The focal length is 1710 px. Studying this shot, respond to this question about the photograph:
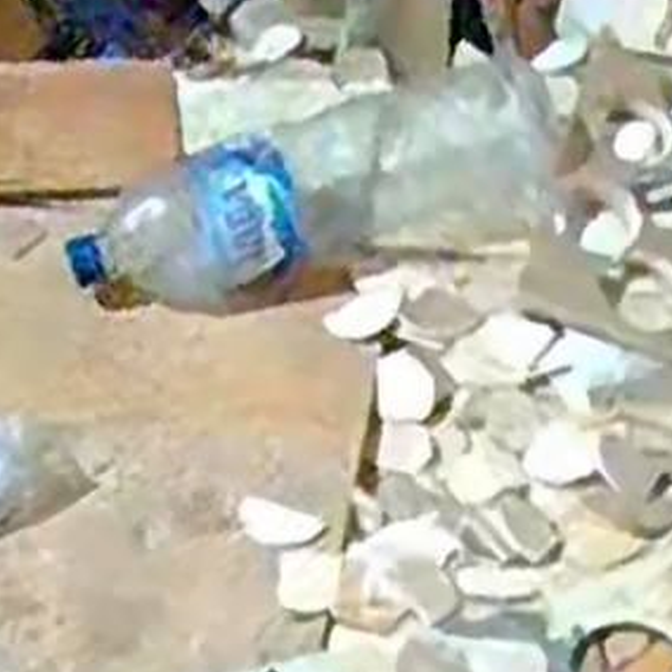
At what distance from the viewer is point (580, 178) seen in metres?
1.137

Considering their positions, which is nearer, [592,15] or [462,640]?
[462,640]

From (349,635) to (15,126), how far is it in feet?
1.742

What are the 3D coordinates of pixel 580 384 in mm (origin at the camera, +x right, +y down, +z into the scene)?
(152, 30, 1064)

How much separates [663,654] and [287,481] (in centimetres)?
23.1

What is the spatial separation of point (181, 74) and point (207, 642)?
53.1 centimetres

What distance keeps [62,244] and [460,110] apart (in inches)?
11.13

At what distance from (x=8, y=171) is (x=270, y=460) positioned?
1.316 feet

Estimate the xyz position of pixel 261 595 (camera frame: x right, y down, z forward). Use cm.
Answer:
(-4.0, 14.0, 91.8)

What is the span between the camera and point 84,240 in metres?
1.081

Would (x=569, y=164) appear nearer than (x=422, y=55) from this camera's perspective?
Yes

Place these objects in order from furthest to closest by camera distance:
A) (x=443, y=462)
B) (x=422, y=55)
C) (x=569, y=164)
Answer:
(x=422, y=55) > (x=569, y=164) > (x=443, y=462)

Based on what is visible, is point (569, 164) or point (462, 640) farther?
point (569, 164)

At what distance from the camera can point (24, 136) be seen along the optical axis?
127.0 cm

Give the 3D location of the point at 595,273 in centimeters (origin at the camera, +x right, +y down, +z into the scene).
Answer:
(16.5, -4.0, 109.8)

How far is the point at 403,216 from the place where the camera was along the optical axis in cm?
111.9

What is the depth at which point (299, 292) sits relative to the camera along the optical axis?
109.4cm

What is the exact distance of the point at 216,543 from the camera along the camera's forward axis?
94.4cm

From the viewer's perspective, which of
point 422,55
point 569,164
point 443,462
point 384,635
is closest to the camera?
point 384,635

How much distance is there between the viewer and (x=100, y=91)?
1277 mm

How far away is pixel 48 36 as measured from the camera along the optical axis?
125.1 centimetres

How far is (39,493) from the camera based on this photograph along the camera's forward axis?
3.139ft

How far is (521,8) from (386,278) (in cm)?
27.1
